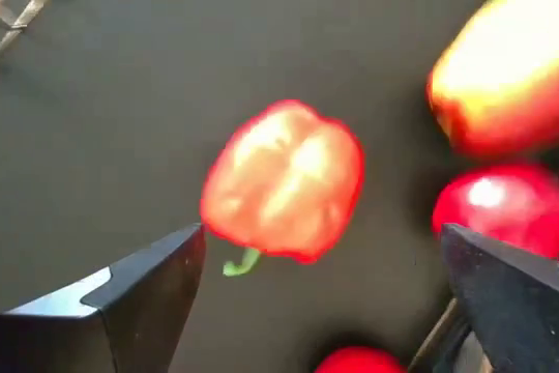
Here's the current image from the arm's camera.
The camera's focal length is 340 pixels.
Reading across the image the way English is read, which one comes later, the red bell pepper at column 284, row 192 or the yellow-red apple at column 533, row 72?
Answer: the yellow-red apple
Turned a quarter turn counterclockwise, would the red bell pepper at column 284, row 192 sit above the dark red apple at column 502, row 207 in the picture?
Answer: no
